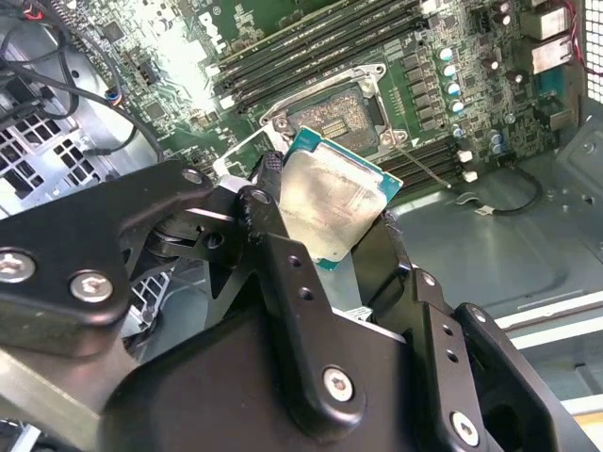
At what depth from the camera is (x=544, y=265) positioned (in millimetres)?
227

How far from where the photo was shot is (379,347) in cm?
8.5

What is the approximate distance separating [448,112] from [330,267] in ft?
0.633

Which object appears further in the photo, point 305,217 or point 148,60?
point 148,60

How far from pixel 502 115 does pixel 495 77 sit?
3.2 centimetres

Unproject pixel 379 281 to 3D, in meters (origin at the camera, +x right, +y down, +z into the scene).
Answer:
(0.028, 0.020, 0.130)

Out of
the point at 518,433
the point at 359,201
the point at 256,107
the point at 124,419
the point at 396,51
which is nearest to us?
the point at 124,419

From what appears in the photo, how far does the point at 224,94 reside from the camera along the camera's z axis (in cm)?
27.2

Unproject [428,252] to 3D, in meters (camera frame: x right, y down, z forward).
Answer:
(0.097, 0.022, 0.283)

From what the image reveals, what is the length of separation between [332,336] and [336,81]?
0.789 ft

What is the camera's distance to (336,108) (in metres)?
0.284

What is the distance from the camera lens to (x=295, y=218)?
0.148 metres

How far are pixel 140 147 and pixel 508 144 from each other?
1.014 ft

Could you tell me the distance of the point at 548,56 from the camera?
0.237 meters

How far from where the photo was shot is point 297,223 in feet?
0.490

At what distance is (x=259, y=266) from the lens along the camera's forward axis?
0.086 m

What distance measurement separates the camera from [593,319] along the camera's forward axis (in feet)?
0.662

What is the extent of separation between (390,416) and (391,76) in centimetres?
25.4

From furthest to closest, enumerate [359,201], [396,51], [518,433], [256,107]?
[256,107] → [396,51] → [359,201] → [518,433]

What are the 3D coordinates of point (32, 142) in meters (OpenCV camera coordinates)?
(-0.200, -0.061, 0.277)

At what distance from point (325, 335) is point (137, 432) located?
34 millimetres

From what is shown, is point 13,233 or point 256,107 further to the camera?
point 256,107
